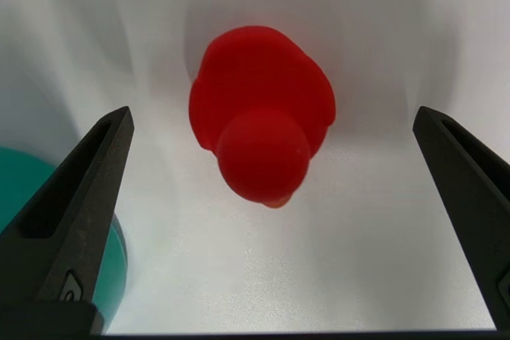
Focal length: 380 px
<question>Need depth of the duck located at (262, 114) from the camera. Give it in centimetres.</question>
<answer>10.4 centimetres</answer>
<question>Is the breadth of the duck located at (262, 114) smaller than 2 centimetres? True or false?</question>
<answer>false</answer>
